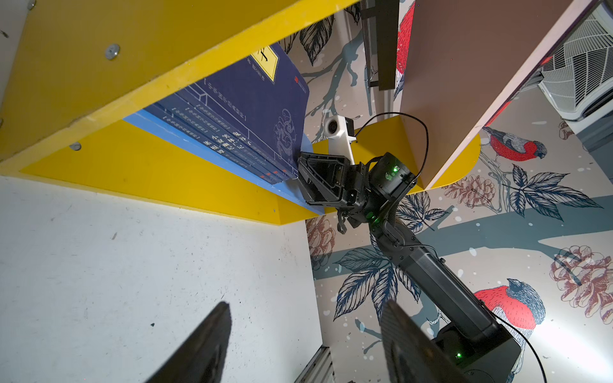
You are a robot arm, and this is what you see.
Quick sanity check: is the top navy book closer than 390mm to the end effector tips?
yes
